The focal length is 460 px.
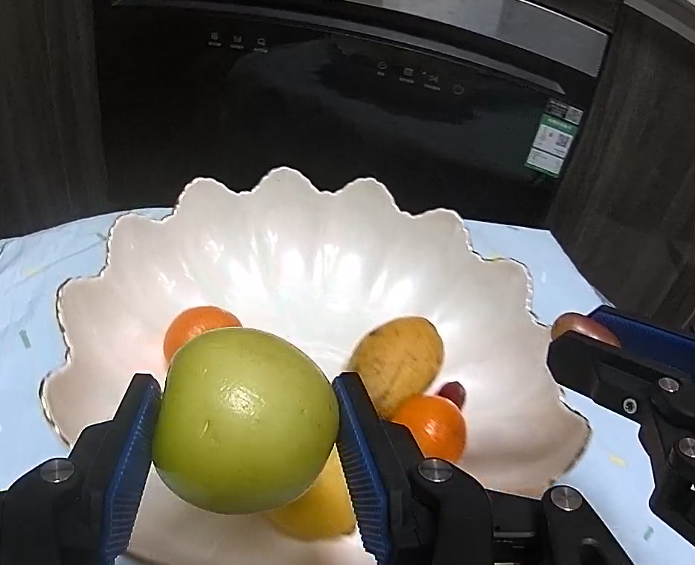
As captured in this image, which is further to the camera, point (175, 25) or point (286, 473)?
point (175, 25)

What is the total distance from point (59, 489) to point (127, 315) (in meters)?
0.186

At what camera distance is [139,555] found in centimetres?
12.9

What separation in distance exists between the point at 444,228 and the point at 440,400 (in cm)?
13.3

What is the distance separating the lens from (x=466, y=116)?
460 millimetres

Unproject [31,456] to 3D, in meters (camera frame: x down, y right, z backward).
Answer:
(0.097, -0.162, -0.188)

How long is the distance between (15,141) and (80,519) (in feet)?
1.807

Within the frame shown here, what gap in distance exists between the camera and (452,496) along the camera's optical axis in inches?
2.99

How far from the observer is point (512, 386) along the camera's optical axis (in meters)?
0.268

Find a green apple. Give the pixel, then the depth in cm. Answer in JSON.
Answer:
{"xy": [245, 420], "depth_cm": 8.9}

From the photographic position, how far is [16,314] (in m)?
0.247

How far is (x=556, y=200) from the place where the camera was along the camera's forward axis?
50.0cm

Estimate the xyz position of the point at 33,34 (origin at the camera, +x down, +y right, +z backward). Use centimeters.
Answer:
(-30.0, -35.6, -38.7)

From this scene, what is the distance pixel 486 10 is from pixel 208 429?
1.472ft

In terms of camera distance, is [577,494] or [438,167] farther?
[438,167]

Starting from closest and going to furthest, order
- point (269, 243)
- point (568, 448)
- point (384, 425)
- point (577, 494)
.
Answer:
point (577, 494)
point (384, 425)
point (568, 448)
point (269, 243)

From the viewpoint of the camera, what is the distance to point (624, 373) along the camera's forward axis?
4.75 inches

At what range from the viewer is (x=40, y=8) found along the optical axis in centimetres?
38.1
